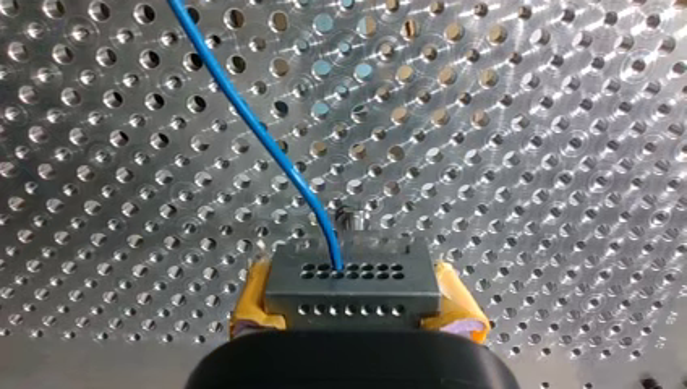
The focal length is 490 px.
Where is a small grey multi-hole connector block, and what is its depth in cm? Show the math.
Pixel: (379, 295)
Opposite edges: (269, 280), (435, 280)
Span in pixels = 435 - 269 = 166 px
Physical span ≈ 4.0 cm
Depth = focal length × physical span / span in pixels = 490 × 4.0 / 166 = 11.8 cm
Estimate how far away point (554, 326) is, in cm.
31.4
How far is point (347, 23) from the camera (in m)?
0.226
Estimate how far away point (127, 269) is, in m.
0.289
